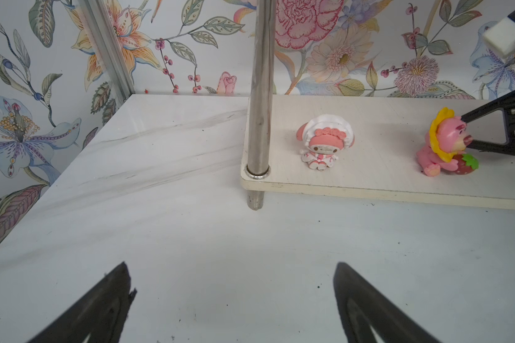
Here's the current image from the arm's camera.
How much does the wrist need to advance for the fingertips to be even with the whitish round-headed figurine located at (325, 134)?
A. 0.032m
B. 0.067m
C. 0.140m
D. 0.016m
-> C
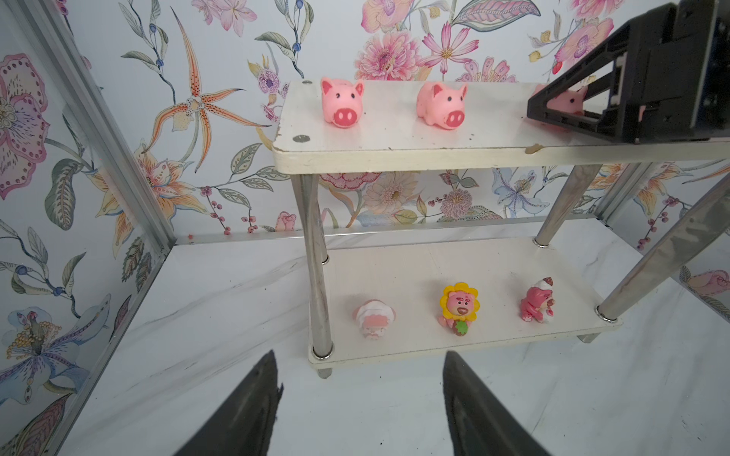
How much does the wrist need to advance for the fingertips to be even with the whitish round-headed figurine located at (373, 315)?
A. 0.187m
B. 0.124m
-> A
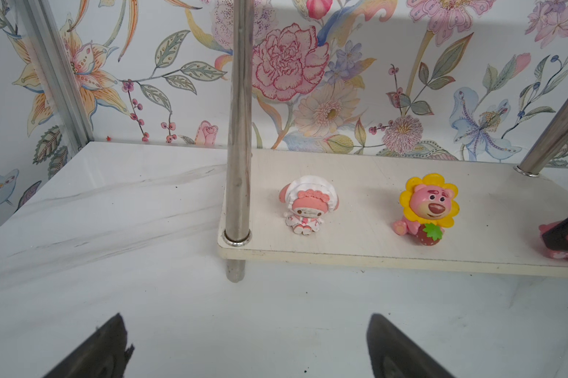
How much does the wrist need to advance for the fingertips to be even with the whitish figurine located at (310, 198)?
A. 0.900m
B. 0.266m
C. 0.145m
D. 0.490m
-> C
